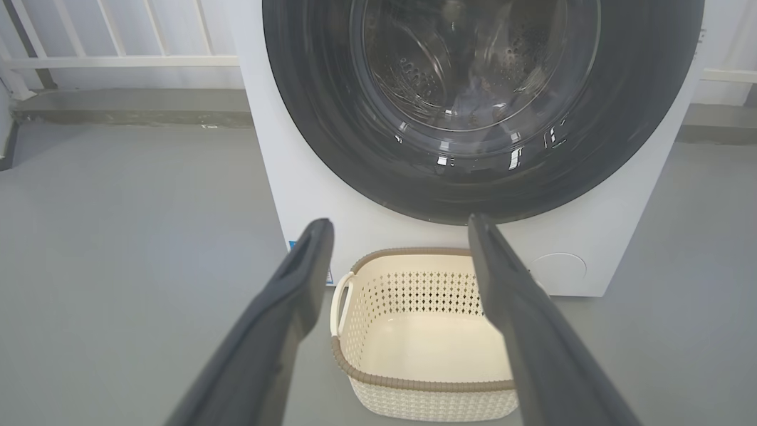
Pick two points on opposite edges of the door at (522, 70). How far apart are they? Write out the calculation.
Physical size ~ 46.0 cm
Edge pixels: (272, 70), (686, 70)
Size in pixels = 686 - 272 = 414 px
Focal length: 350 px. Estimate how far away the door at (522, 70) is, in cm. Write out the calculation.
Distance from the camera = focal length * physical size / size in pixels = 350 * 46.0 / 414 = 38.9 cm
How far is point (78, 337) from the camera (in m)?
0.562
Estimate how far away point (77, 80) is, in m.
1.264
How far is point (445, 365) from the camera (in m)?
0.533
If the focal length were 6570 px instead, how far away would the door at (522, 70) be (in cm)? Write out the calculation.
Distance from the camera = focal length * physical size / size in pixels = 6570 * 46.0 / 414 = 730.0 cm
